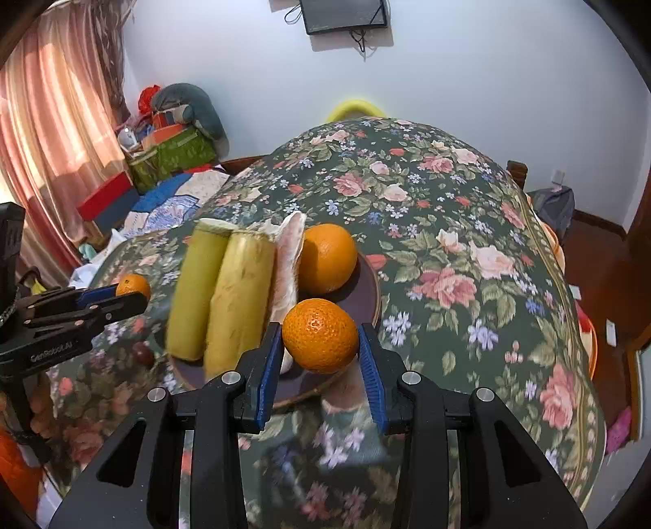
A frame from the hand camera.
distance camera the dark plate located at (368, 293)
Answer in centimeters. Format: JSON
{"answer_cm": 19.7}

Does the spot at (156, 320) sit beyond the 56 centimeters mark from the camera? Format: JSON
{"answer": false}

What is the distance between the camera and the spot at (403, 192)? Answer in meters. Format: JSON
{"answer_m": 0.340}

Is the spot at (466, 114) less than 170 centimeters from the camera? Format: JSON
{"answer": true}

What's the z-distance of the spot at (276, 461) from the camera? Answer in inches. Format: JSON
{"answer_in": 5.0}

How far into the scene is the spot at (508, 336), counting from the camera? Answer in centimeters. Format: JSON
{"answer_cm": 16.2}

